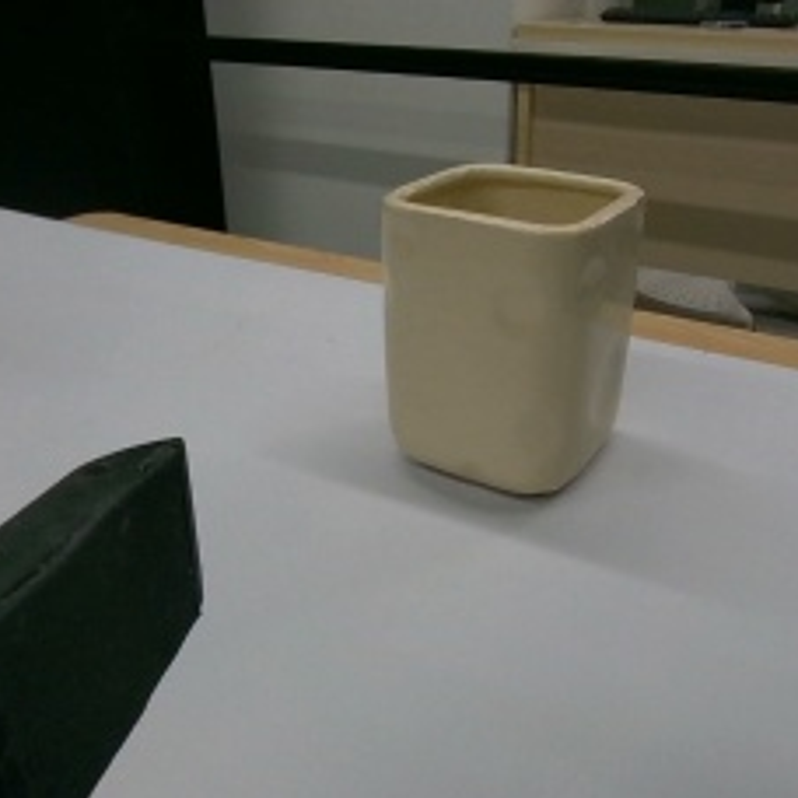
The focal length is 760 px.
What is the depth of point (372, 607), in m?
0.24
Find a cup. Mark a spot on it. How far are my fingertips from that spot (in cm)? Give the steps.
Where the fingertips would meet: pixel (538, 463), depth ≈ 11.2 cm
Cup: pixel (512, 323), depth ≈ 25.4 cm
Ahead = object depth - fingertip depth = 25.4 - 11.2 = 14.2 cm
Right of the fingertips ≈ 0.3 cm
Down from the fingertips ≈ -3.8 cm
Distance = √(ahead² + right² + down²) = √(14.2² + 0.3² + (-3.8)²) = 14.7 cm
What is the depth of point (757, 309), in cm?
205.5
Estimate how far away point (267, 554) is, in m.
0.27
